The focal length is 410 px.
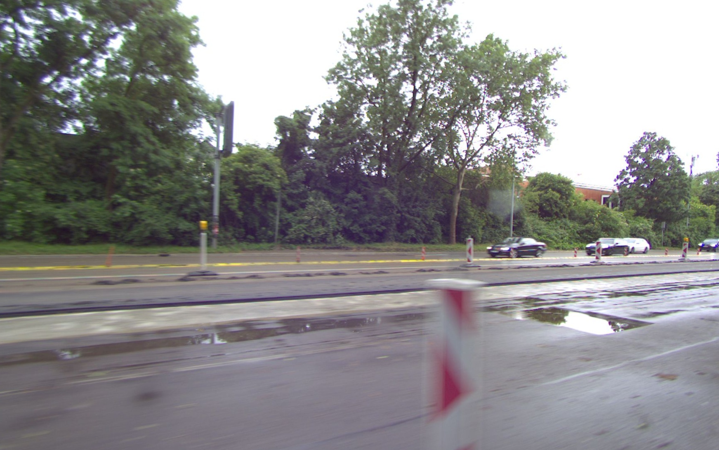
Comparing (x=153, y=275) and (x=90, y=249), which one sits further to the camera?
(x=90, y=249)

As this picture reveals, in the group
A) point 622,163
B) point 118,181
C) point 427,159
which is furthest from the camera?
point 622,163

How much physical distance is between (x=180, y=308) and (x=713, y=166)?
9515 centimetres

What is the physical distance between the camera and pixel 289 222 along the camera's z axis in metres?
25.8

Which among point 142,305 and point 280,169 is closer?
point 142,305

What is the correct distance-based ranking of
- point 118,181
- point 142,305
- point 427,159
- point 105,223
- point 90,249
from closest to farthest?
point 142,305 < point 90,249 < point 105,223 < point 118,181 < point 427,159

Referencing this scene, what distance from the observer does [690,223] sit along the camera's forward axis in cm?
5584

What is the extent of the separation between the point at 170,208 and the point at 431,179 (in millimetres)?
22756

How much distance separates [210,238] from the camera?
22231mm

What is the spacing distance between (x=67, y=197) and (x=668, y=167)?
66570 millimetres

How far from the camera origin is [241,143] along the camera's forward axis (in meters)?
25.6

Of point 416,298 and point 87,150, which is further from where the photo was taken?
point 87,150

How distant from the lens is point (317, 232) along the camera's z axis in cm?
2642

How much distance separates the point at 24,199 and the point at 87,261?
733 cm

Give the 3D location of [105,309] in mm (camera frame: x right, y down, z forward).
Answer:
(-4480, 1433, 6997)

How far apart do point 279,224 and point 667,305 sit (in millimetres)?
21027

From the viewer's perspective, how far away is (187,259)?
16.5 metres

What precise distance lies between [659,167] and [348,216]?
4628cm

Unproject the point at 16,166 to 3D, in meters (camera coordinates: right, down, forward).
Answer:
(-15.74, -2.56, 18.24)

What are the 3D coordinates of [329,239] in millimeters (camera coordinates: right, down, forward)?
(-1994, 953, 26946)

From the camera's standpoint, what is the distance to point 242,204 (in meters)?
25.3

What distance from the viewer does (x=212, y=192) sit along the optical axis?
72.6ft

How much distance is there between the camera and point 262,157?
2488 centimetres
